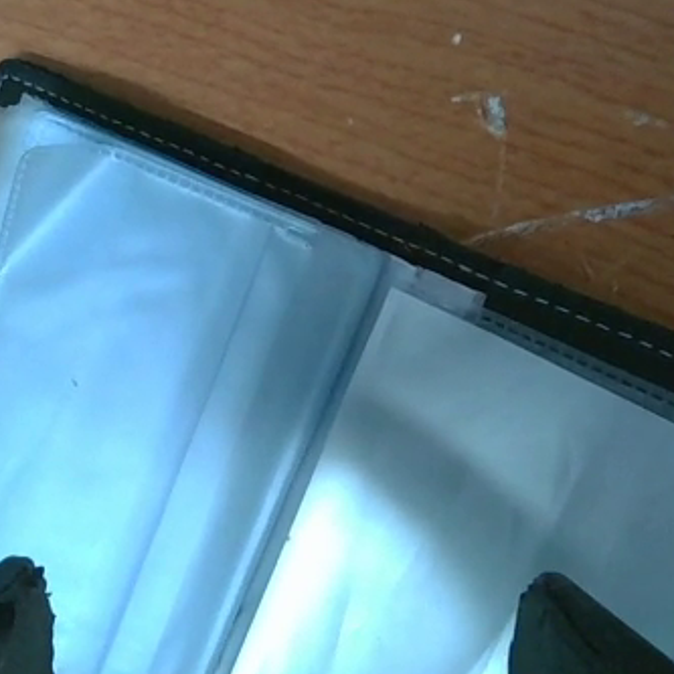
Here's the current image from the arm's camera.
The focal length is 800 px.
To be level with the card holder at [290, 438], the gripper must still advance 35 mm.
